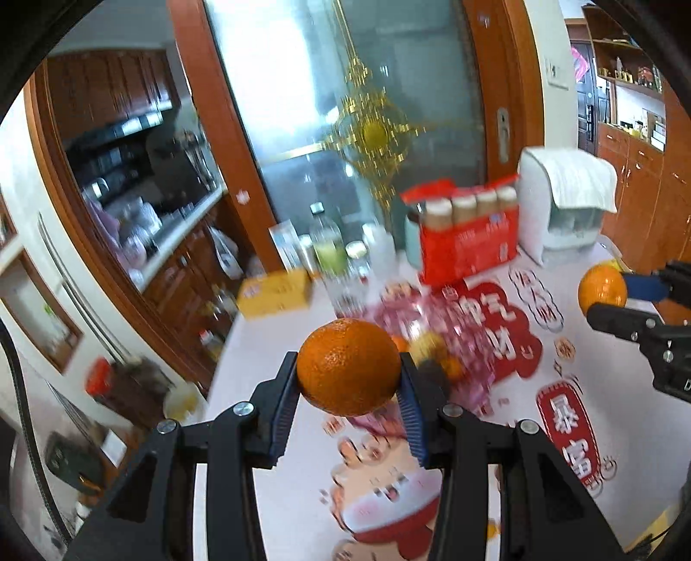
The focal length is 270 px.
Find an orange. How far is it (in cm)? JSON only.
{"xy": [349, 361], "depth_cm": 9.9}
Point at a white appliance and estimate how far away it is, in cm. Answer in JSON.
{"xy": [557, 234], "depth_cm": 46.8}
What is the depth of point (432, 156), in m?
0.587
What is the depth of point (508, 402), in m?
0.356
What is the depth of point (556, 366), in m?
0.366
